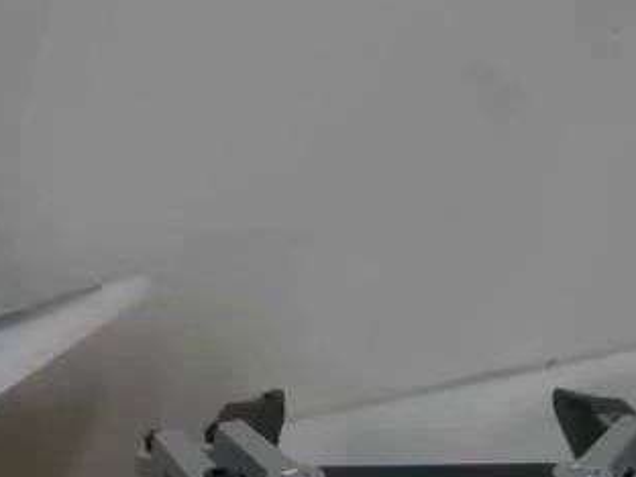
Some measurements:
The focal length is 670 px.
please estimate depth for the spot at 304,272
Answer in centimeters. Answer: 74.1
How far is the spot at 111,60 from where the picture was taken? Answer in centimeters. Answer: 74.6
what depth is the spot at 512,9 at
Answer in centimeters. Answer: 65.2
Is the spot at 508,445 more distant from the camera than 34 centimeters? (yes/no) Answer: yes
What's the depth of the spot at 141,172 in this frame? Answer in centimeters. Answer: 76.0
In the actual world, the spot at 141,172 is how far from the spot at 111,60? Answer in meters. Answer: 0.123
